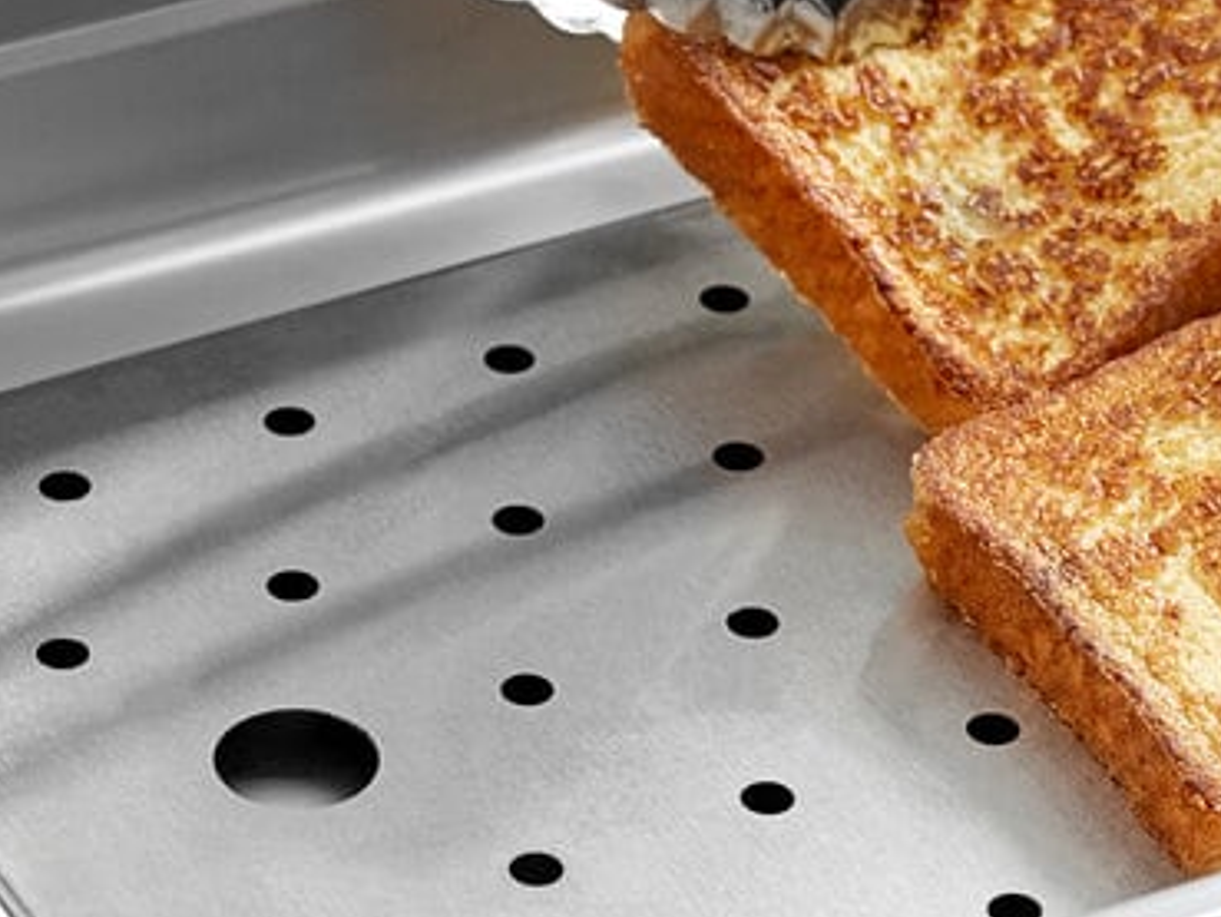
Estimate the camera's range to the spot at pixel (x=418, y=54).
approx. 106.2 centimetres
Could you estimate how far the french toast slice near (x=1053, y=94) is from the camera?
approx. 103.4 centimetres
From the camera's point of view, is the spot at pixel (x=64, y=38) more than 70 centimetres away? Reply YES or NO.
YES
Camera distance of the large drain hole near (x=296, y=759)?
approx. 94.9 centimetres
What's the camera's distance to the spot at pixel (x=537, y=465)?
approx. 100.5 centimetres
